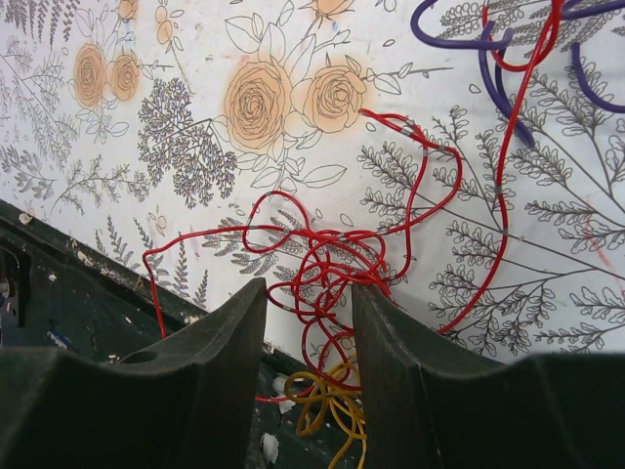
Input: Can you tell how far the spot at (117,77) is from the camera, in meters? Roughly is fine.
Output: In camera coordinates, the spot at (117,77) has a depth of 0.23 meters.
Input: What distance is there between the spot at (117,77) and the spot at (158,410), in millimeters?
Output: The real-world distance between the spot at (117,77) and the spot at (158,410) is approximately 236 millimeters.
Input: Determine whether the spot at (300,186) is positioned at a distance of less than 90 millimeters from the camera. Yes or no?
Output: No.
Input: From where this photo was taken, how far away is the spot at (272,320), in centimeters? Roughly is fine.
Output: The distance from the camera to the spot at (272,320) is 18 centimeters.
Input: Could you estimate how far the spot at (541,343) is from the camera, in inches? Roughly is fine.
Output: From the lens, the spot at (541,343) is about 5 inches away.
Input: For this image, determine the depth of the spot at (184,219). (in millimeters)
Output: In camera coordinates, the spot at (184,219) has a depth of 208 millimeters.
